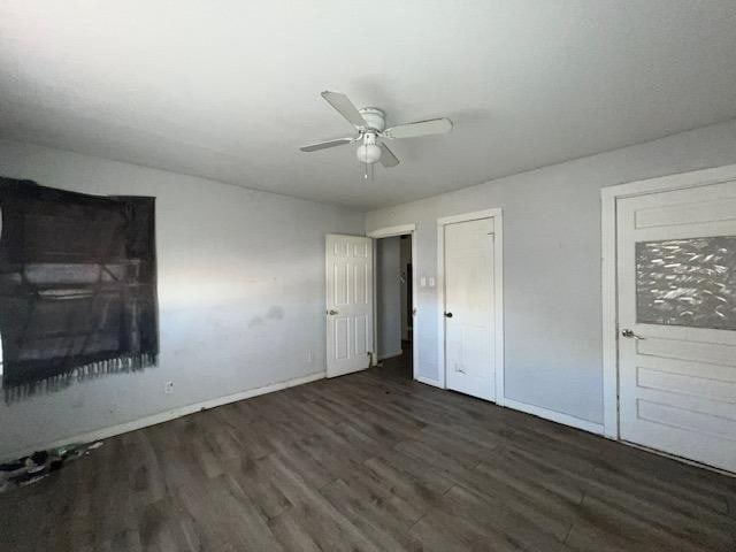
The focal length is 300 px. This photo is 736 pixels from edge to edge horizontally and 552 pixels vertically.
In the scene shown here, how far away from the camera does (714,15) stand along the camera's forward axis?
3.88ft

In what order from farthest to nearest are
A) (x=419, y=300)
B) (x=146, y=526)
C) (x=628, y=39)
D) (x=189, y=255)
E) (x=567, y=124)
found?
(x=419, y=300) > (x=189, y=255) > (x=567, y=124) > (x=146, y=526) > (x=628, y=39)

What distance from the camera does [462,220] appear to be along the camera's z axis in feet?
11.2

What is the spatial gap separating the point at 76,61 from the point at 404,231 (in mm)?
3281

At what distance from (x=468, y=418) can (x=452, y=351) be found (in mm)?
839

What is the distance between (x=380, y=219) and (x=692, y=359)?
3456 mm

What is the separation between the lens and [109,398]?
2.60 m

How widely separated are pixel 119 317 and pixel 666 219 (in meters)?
4.53

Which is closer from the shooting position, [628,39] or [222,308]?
[628,39]

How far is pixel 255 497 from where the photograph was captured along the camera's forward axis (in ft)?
6.07

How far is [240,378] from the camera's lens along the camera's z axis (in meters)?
3.34

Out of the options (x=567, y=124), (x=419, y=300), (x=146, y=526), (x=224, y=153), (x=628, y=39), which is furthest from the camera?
(x=419, y=300)

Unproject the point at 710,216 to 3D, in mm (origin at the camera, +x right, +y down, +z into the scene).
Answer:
(2384, -413, 2057)

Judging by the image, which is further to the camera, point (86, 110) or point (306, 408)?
point (306, 408)

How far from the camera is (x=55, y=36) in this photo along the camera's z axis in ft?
4.21

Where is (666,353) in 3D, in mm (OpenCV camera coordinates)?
(2242, 583, 2217)

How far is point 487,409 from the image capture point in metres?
3.03

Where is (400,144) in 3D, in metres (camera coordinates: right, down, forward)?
(0.26, -1.03, 2.32)

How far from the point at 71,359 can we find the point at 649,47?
4199mm

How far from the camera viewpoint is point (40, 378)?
7.50 feet

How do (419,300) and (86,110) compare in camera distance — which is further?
(419,300)

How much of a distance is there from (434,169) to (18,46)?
8.77 ft

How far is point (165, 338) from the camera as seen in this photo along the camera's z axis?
113 inches
